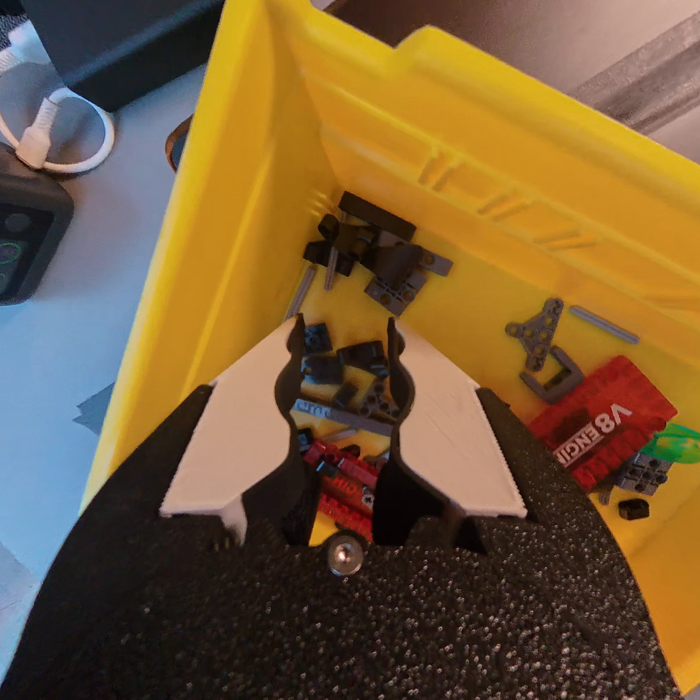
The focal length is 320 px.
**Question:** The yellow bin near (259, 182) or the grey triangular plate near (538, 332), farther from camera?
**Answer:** The grey triangular plate.

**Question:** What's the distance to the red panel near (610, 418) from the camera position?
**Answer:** Roughly 6.4 in.

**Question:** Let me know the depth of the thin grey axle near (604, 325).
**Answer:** Roughly 6.4 in.

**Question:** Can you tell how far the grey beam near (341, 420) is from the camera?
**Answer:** Roughly 7.0 in.

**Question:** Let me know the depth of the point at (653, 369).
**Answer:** Roughly 6.7 in.

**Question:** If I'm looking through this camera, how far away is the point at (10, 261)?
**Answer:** Roughly 6.1 in.

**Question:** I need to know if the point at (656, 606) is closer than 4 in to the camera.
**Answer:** Nope.

